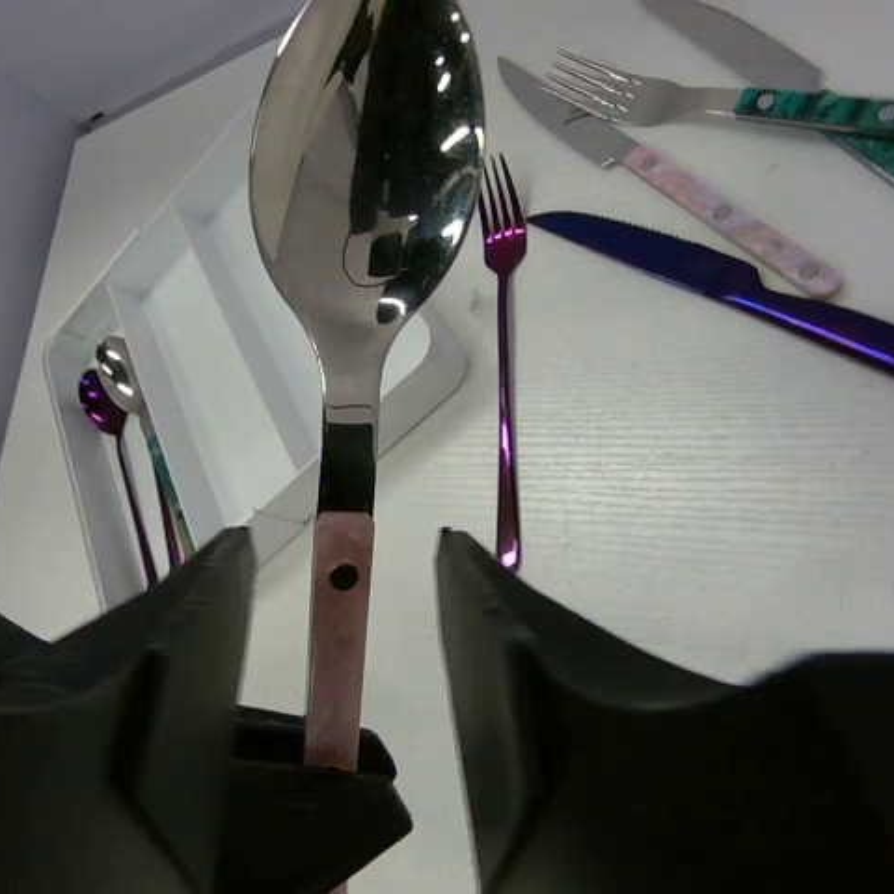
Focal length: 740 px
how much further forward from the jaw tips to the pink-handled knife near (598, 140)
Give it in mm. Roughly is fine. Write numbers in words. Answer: Two hundred sixty-nine millimetres
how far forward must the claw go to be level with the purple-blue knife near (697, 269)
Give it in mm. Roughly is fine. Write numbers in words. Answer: One hundred eighty-one millimetres
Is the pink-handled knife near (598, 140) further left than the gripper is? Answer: Nope
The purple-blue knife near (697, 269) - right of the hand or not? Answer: Yep
